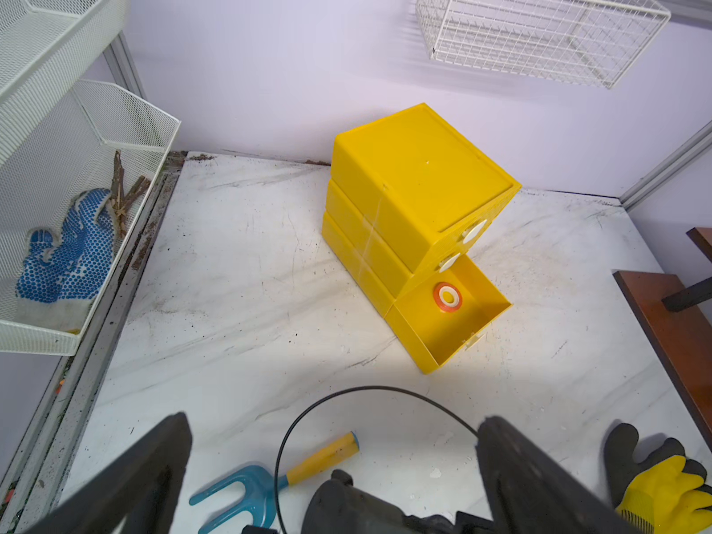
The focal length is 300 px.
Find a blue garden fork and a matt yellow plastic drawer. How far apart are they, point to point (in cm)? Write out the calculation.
Blue garden fork: at (256, 479), depth: about 38.7 cm
Matt yellow plastic drawer: at (420, 180), depth: about 40.3 cm
Difference in the image plane: about 42.3 cm
Depth difference = 40.3 - 38.7 = 1.6 cm
Distance = sqrt(difference in the image plane^2 + depth difference^2) = sqrt(42.3^2 + 1.6^2) = 42.3 cm
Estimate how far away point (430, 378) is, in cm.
49.3
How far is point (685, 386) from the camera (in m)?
0.534
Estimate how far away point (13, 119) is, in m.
0.214
